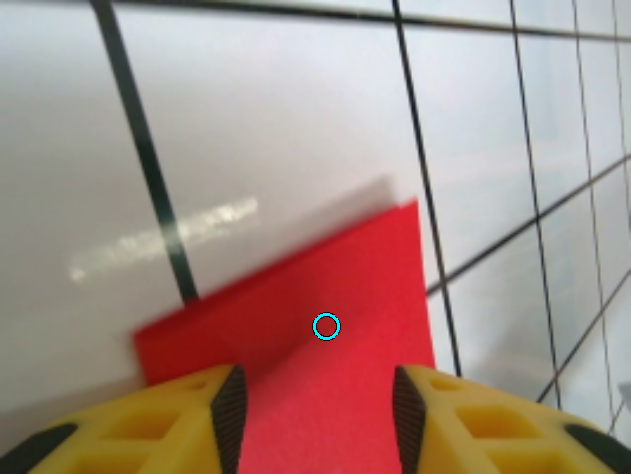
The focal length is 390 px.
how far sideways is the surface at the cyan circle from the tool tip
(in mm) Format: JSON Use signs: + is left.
{"left_mm": -2}
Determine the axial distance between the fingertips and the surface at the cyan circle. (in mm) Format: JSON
{"answer_mm": 25}
